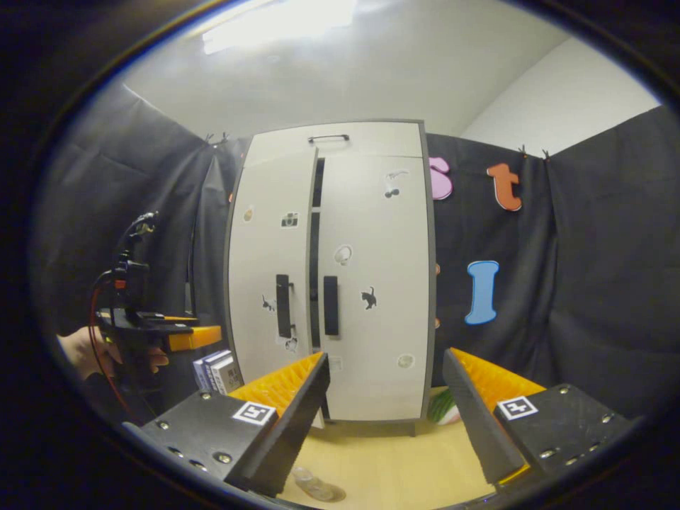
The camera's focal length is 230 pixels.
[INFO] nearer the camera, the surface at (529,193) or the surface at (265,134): surface at (265,134)
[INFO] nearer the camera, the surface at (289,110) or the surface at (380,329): surface at (380,329)
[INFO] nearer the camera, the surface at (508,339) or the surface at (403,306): surface at (403,306)
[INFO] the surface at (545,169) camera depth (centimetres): 79
